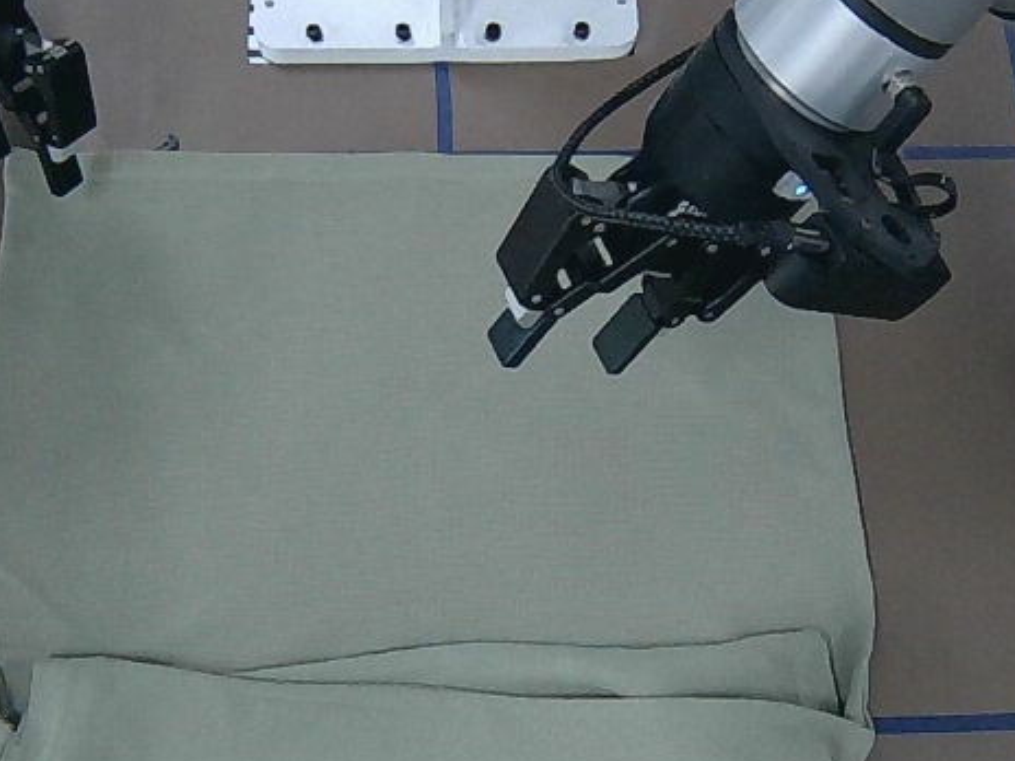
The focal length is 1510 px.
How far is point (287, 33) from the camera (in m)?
1.013
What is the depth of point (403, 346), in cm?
93.1
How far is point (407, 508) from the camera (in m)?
0.887
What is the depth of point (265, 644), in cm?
84.4
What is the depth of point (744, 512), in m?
0.895
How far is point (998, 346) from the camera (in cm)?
96.0
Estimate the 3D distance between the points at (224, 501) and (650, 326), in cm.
30.6
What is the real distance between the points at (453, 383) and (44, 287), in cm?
26.0
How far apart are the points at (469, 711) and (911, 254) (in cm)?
37.0
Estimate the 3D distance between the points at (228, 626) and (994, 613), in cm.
44.0
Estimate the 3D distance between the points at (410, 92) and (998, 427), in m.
0.447
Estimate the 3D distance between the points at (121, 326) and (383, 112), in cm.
23.3
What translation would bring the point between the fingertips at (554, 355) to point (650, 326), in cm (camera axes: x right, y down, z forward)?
4.5, -1.3, -0.6
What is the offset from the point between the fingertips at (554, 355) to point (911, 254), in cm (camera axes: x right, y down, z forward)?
13.5, -2.1, -14.1
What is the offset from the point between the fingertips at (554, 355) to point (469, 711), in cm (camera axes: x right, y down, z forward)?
-4.7, 18.1, 11.0
